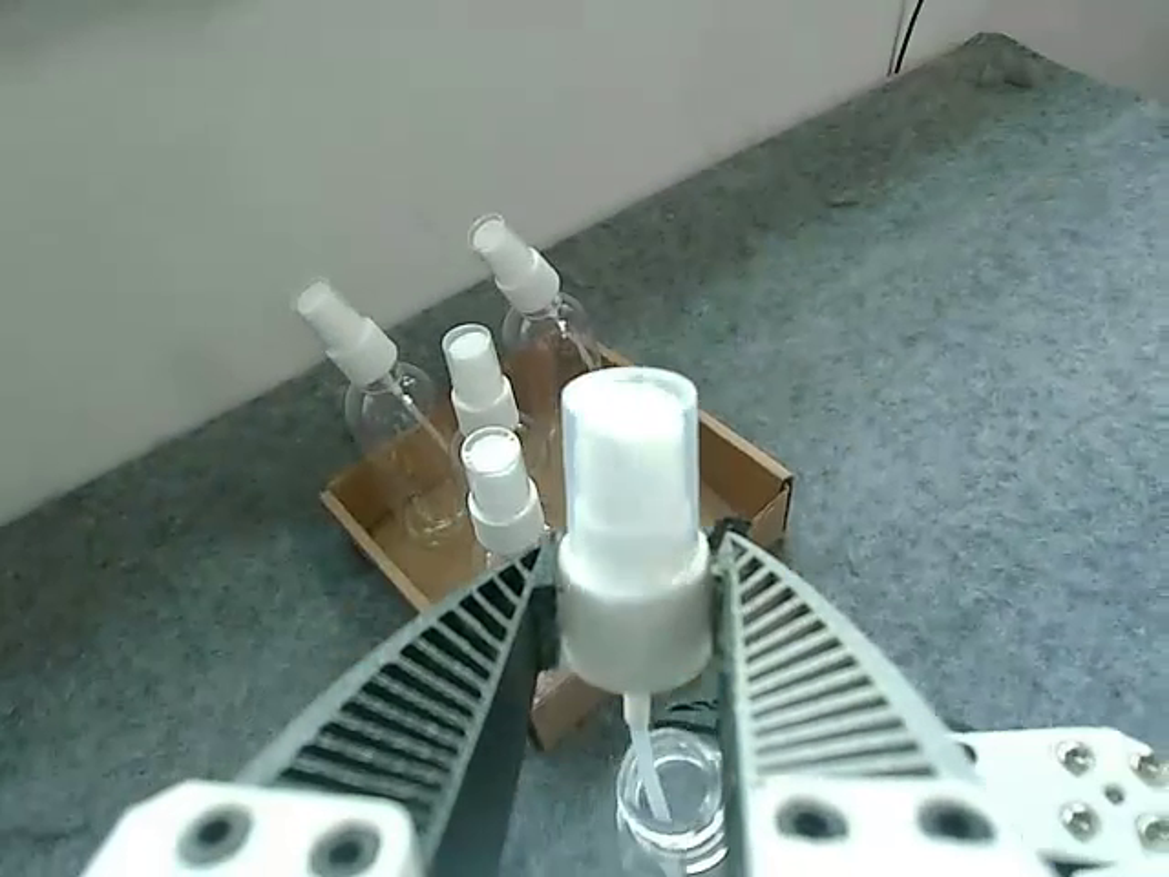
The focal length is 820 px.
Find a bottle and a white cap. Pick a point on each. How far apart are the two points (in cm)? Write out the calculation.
Bottle: at (391, 397), depth ≈ 34.3 cm
White cap: at (525, 278), depth ≈ 33.4 cm
Offset across the image ≈ 7.4 cm
Depth offset = 34.3 - 33.4 = 0.9 cm
Distance = √(offset across the image² + depth offset²) = √(7.4² + 0.9²) = 7.5 cm
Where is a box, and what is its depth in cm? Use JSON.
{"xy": [744, 483], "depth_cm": 37.8}
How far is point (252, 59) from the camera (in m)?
0.395
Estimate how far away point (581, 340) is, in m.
0.381
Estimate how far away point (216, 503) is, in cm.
44.0
